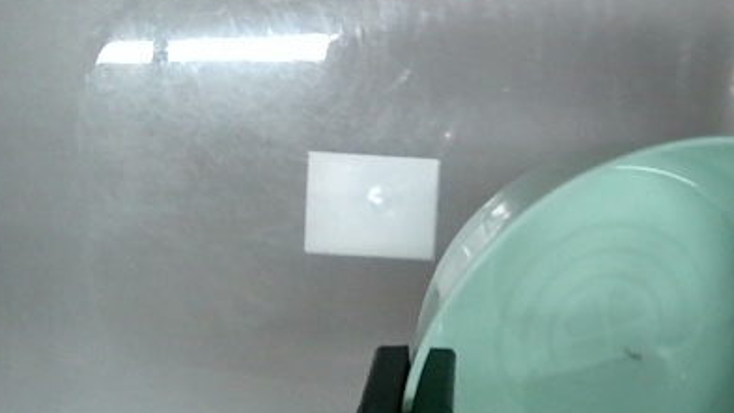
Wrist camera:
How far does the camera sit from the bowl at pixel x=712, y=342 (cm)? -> 19.5cm
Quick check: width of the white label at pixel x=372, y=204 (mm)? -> 44mm
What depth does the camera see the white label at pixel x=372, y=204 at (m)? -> 0.248m
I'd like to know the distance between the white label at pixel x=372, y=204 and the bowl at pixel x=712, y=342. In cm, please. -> 11.6cm
